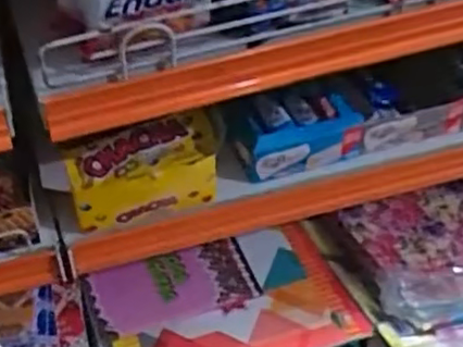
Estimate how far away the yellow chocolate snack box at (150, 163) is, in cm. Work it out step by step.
Opposite edges: (68, 184), (218, 145)
Physical size ≈ 15.4 cm
Size in pixels = √((218 - 68)² + (184 - 145)²) = 155 px
Focal length ≈ 690 px
Distance = focal length × physical size / size in pixels = 690 × 15.4 / 155 = 68.6 cm
